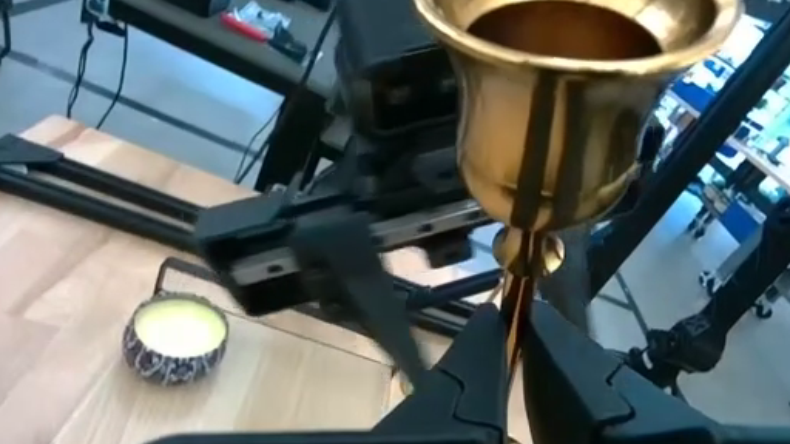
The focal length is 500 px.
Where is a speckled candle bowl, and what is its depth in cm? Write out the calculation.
Location: (175, 335)
Edges: (175, 293), (175, 384)
Apparent size = 384 − 293 = 91 px
Real size ≈ 6.2 cm
Distance = focal length × real size ÷ apparent size = 500 × 6.2 ÷ 91 = 34.1 cm
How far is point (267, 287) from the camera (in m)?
0.206
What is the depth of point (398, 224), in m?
0.197
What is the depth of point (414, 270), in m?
0.800
